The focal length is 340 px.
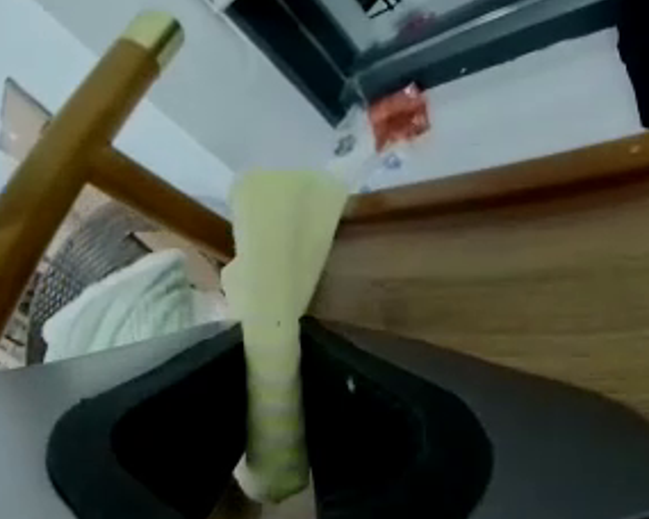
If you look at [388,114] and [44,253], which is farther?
[388,114]

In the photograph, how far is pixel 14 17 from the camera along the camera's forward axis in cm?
28.4

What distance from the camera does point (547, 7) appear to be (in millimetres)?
420

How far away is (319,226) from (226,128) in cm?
46.0

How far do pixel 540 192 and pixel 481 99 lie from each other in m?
0.491

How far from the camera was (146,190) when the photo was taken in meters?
0.134

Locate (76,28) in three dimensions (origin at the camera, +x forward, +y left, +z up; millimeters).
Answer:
(301, 318, 278)

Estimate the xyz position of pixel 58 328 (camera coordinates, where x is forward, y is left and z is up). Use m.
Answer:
(0.603, 0.527, -0.174)

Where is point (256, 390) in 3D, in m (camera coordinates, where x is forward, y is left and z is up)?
(0.103, 0.019, -0.039)

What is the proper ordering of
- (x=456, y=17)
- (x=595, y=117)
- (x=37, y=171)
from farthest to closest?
(x=456, y=17) → (x=595, y=117) → (x=37, y=171)

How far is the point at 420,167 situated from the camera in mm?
529

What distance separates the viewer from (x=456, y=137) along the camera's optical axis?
511mm

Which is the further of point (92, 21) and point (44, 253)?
point (92, 21)

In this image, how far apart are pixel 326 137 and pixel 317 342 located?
2.136ft

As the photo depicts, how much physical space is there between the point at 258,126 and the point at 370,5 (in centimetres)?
87.3

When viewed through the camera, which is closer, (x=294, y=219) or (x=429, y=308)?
(x=294, y=219)

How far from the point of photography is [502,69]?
1.637 ft

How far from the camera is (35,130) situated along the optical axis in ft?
2.023

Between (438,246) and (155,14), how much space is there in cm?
17.1

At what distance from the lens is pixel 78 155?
10.8 centimetres

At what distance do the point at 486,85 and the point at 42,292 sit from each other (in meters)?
0.997

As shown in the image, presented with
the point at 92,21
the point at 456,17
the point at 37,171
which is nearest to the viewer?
the point at 37,171

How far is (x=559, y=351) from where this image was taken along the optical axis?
10.1 cm
